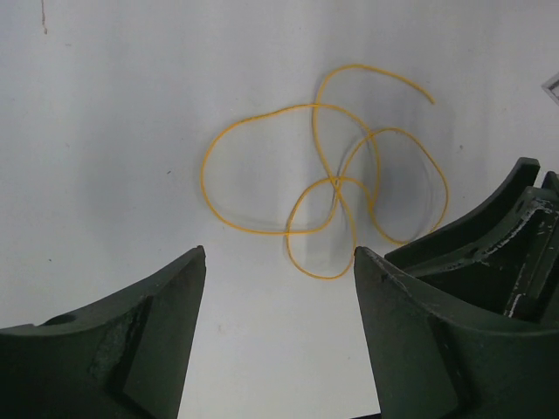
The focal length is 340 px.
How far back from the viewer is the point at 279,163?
0.879ft

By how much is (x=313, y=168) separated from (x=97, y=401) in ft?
0.754

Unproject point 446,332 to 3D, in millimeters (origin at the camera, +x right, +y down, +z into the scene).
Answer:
(33, 24, 66)

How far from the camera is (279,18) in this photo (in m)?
0.259

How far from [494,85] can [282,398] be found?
34.5 centimetres

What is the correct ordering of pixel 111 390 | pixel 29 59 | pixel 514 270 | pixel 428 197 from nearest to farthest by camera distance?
pixel 111 390
pixel 514 270
pixel 29 59
pixel 428 197

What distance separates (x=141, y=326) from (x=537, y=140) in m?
0.402

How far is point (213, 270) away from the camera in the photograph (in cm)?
26.1

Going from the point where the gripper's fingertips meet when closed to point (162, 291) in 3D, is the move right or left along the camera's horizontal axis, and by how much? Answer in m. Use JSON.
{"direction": "left", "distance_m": 0.031}

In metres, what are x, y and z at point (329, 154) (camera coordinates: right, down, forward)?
(0.040, -0.045, 0.279)

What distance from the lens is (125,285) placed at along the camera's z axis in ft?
0.802

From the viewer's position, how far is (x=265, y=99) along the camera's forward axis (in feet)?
0.857

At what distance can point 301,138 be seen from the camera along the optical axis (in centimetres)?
27.1

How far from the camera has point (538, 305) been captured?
166 mm

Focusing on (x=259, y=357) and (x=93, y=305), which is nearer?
(x=93, y=305)

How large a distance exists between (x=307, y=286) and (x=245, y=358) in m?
0.076

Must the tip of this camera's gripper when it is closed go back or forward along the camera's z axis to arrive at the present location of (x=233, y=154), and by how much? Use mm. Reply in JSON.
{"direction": "forward", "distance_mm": 108}

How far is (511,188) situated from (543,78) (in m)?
0.210

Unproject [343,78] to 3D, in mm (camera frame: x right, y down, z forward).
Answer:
(51, -106, 277)

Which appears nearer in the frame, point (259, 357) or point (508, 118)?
point (259, 357)

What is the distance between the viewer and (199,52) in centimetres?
24.6

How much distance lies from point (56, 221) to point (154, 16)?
0.157 m

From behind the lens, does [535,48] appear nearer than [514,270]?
No

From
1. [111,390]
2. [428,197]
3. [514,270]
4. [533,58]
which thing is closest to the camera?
[111,390]

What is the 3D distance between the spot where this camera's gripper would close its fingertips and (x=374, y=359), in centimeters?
5.9

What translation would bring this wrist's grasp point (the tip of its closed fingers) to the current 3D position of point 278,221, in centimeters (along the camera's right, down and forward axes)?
(0.0, -0.8, 12.2)

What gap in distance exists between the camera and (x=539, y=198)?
15.8 cm
